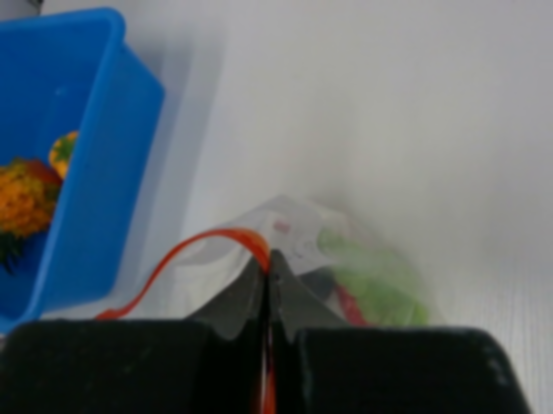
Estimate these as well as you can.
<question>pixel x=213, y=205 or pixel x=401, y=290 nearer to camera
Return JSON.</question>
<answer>{"answer": "pixel x=401, y=290"}</answer>
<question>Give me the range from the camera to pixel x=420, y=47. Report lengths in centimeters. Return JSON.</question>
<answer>{"answer_cm": 38.8}</answer>
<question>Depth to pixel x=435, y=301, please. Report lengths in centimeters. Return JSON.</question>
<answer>{"answer_cm": 32.5}</answer>
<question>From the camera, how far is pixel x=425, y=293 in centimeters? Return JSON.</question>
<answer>{"answer_cm": 32.7}</answer>
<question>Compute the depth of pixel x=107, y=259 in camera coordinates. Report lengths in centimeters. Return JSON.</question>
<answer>{"answer_cm": 44.5}</answer>
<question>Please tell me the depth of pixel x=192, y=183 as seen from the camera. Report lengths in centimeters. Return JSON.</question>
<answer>{"answer_cm": 46.0}</answer>
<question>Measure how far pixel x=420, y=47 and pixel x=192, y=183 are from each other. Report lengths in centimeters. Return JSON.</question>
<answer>{"answer_cm": 32.7}</answer>
